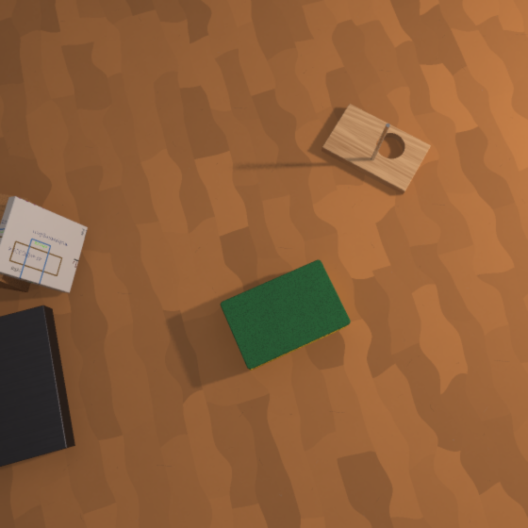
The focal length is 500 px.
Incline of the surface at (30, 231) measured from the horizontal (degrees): 56
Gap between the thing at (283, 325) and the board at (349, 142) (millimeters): 116
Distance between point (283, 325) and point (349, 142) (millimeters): 214
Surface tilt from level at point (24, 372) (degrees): 0
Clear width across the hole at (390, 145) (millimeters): 31
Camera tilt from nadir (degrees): 15
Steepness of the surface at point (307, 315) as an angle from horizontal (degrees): 0
